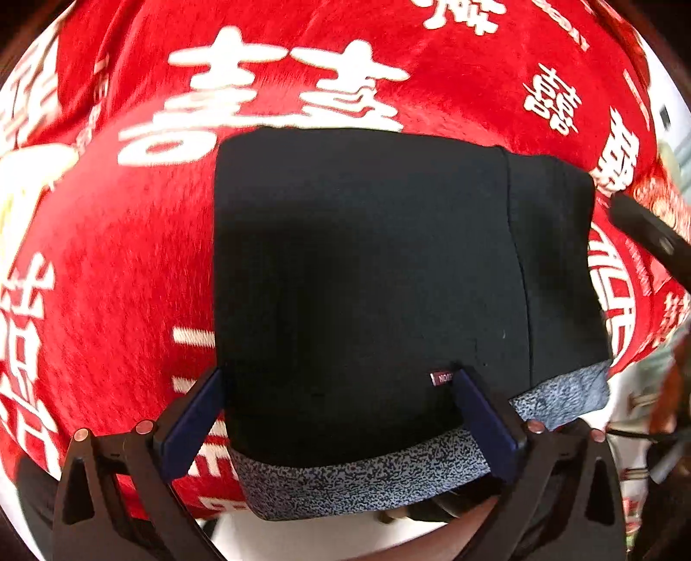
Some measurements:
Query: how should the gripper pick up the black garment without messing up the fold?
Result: pinch all layers together, lift slowly
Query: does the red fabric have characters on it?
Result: yes, pale ones
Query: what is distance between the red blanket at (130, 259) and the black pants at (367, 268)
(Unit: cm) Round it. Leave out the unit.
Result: 16
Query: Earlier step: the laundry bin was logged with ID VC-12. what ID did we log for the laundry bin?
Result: The laundry bin was logged as VC-12.
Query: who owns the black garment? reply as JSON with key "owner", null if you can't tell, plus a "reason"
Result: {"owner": null, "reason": "can't tell ownership from the photo"}
